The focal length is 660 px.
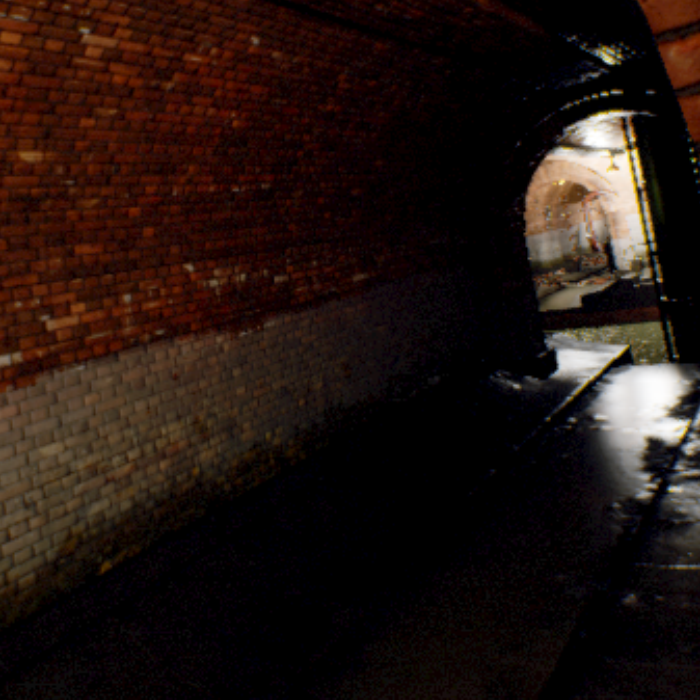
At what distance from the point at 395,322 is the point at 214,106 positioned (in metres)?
4.57

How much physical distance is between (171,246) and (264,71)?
1788 mm

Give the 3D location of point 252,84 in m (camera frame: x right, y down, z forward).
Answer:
(-0.89, -2.41, 5.65)

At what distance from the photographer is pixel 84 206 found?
4.96 metres

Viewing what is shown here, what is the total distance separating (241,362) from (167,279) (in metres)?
1.27

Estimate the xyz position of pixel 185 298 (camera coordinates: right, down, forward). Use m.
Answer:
(-1.57, -0.52, 6.09)

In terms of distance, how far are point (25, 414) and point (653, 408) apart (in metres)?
8.21

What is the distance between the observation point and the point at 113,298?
5.38 meters

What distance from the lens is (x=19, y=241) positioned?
4581 millimetres

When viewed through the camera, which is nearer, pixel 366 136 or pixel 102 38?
pixel 102 38

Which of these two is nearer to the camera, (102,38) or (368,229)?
(102,38)

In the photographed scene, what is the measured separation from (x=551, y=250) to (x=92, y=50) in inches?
1186

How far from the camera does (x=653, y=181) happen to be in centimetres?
1382

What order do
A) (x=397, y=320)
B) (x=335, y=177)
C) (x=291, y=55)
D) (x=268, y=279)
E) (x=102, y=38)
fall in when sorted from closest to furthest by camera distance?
(x=102, y=38)
(x=291, y=55)
(x=268, y=279)
(x=335, y=177)
(x=397, y=320)

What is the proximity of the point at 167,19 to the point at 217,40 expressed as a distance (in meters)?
0.59

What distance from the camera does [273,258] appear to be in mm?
7155

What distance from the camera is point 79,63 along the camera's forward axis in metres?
4.18

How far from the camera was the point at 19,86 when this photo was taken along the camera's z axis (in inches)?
157

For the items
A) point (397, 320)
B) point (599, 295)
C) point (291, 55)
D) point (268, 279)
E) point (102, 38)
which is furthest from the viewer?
point (599, 295)

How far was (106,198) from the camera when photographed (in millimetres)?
5116

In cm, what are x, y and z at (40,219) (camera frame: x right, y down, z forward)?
(-234, -100, 467)

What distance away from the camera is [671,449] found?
321 inches

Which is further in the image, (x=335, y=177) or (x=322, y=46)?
(x=335, y=177)
